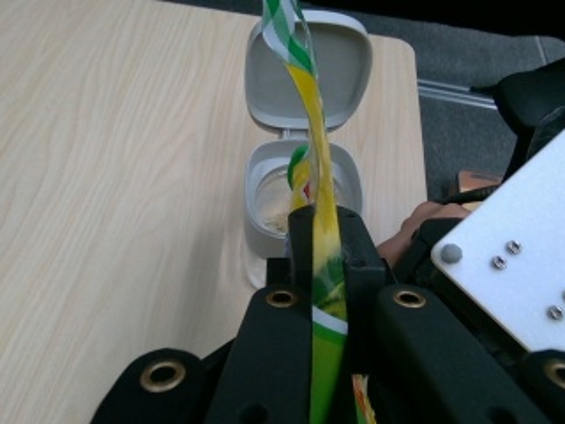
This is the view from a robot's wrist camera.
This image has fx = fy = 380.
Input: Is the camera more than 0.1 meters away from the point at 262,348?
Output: No.
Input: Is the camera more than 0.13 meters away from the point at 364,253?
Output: No.
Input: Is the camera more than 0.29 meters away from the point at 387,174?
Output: Yes.
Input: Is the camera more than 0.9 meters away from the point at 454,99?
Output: Yes.
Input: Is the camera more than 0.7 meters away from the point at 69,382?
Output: No.
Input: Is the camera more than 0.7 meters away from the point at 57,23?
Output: No.
